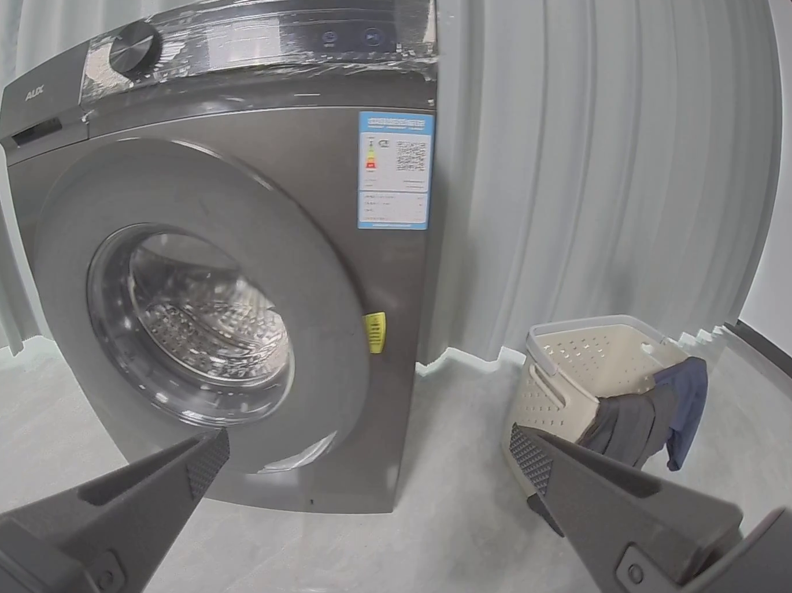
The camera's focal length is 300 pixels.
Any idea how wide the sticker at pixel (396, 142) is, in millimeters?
66 millimeters
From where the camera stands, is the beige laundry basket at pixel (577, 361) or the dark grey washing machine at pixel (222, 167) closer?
the dark grey washing machine
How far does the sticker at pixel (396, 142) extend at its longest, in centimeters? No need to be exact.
11 centimeters
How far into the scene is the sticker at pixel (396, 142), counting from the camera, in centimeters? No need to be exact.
25 centimeters
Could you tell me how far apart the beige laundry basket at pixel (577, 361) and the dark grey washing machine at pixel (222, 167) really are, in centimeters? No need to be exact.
83 centimeters
